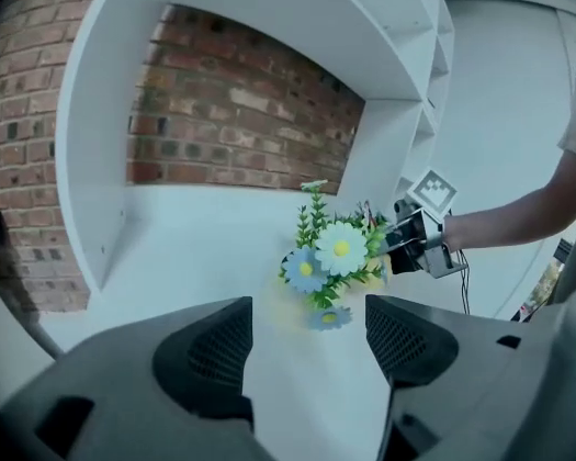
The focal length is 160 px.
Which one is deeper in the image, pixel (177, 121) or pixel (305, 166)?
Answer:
The more distant is pixel (305, 166).
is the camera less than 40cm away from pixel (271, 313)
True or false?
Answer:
True.
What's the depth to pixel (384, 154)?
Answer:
It's about 48.0cm away.
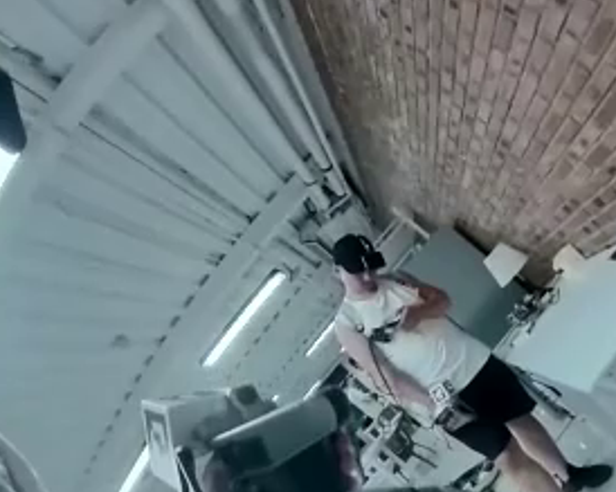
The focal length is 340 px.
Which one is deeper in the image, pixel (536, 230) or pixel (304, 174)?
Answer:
The more distant is pixel (304, 174).
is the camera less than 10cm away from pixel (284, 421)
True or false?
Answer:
False.
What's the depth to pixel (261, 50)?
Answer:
It's about 166.2cm away.
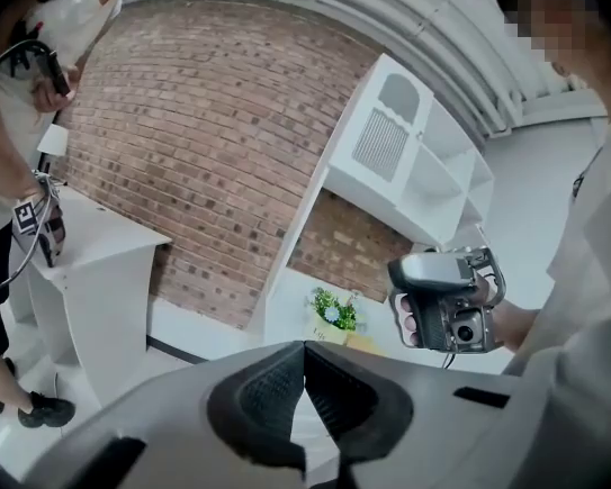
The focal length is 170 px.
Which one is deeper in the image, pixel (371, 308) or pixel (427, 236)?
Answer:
The more distant is pixel (371, 308).
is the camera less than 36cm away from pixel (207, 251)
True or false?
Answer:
False.
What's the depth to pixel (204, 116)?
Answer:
It's about 68.4cm away.
